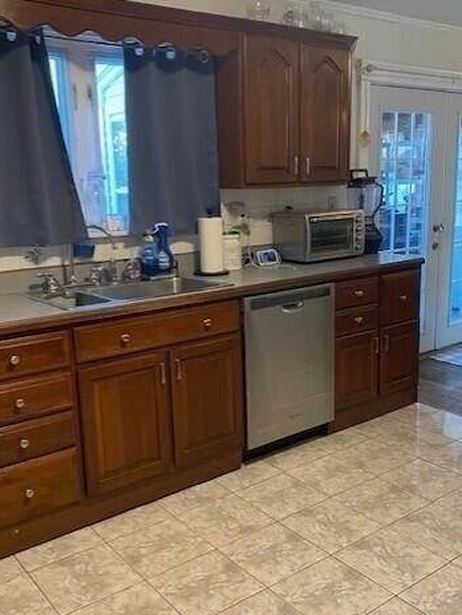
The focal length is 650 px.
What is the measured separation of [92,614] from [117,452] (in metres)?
0.73

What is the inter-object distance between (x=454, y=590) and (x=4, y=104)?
2.66m

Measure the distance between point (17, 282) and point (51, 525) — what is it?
1120 millimetres

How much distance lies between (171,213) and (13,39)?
3.56 ft

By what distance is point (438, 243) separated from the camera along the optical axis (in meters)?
4.99

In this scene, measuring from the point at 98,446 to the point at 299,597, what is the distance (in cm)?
103

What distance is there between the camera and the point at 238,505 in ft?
9.43

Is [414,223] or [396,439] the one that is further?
[414,223]

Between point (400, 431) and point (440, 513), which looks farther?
point (400, 431)

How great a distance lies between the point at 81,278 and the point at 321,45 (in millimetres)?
1837

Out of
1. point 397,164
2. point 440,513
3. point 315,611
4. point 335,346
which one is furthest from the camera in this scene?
point 397,164

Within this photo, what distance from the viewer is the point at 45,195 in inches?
119

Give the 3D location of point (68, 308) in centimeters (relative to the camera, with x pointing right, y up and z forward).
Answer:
(-65, -1, 261)

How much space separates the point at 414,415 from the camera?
3.86 metres

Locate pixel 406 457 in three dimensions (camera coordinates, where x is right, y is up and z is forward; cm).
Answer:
(91, -77, 329)

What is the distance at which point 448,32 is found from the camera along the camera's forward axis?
472 cm

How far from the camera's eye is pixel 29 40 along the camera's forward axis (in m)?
2.90

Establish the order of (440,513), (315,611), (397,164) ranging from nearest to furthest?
(315,611)
(440,513)
(397,164)

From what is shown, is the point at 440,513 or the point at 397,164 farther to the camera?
the point at 397,164

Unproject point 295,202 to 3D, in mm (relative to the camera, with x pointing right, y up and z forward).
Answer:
(403, 654, 4063)

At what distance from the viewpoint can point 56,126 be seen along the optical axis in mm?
3042

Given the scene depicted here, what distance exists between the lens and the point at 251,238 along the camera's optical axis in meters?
3.86

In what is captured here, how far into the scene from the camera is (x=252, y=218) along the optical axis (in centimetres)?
386
